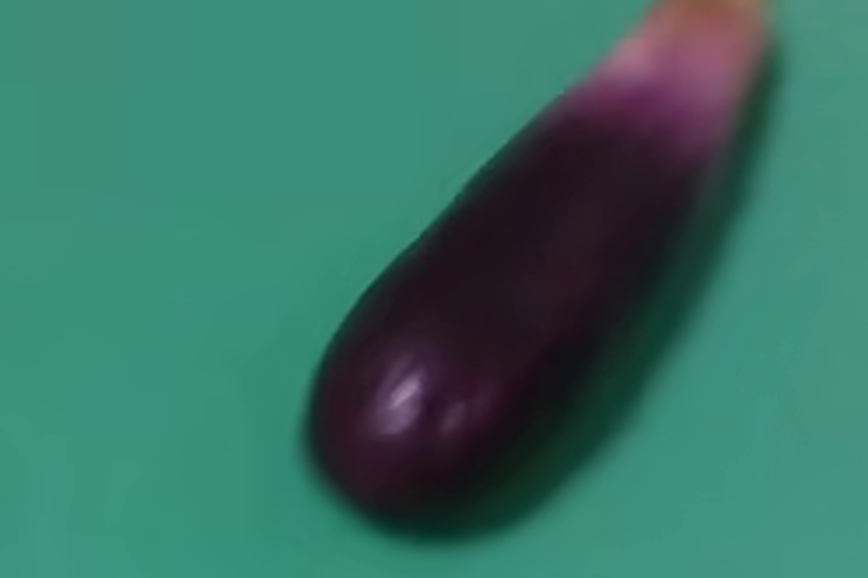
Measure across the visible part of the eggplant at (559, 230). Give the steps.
True size ≈ 4.0 cm
Edge pixels: (486, 165), (645, 307)
Apparent size = √((645 − 486)² + (307 − 165)²) = 213 px
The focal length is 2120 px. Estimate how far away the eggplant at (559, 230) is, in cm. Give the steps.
Distance = focal length × true size / apparent size = 2120 × 4.0 / 213 = 39.8 cm
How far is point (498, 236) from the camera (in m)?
0.389
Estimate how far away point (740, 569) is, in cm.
40.5
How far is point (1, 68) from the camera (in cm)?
45.6
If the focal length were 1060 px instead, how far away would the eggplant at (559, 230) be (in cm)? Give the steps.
Distance = focal length × true size / apparent size = 1060 × 4.0 / 213 = 19.9 cm
